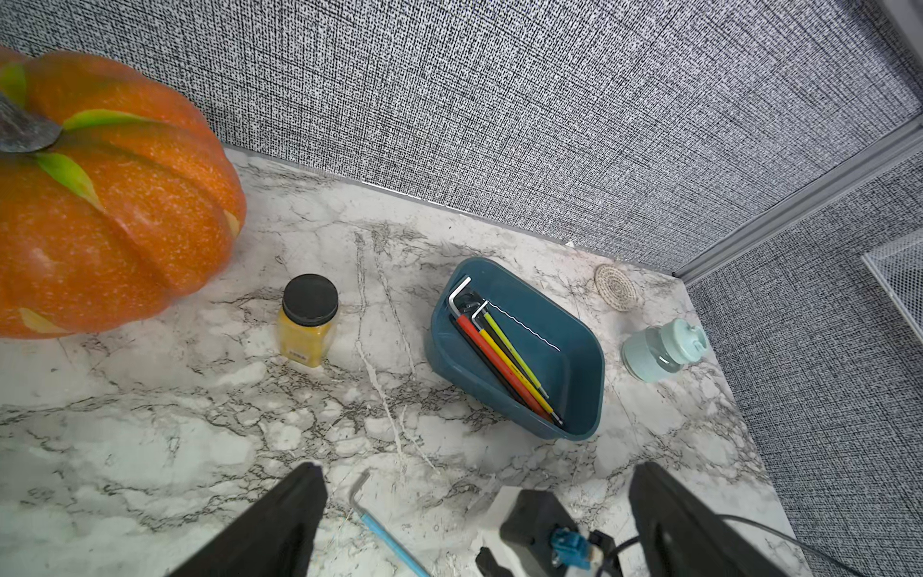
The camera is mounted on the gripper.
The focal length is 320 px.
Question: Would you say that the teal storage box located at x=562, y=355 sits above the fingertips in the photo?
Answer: Yes.

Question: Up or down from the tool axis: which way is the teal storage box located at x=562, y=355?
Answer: Down.

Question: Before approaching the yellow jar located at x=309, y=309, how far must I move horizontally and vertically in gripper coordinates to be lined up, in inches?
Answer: 5.3 inches left, 1.7 inches down.

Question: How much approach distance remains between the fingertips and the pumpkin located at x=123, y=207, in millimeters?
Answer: About 162 millimeters.

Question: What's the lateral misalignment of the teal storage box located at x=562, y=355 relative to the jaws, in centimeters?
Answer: 14.2 centimeters right.

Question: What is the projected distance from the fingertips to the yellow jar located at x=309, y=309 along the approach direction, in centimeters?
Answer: About 17.2 centimeters.

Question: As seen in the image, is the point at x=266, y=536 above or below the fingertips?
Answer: Below.

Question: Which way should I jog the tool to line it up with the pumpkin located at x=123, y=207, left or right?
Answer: Left.

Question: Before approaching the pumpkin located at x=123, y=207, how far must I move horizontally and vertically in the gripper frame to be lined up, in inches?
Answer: 9.5 inches left, 1.5 inches up.

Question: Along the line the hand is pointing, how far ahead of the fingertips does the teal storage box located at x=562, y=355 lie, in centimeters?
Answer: About 34.4 centimeters.

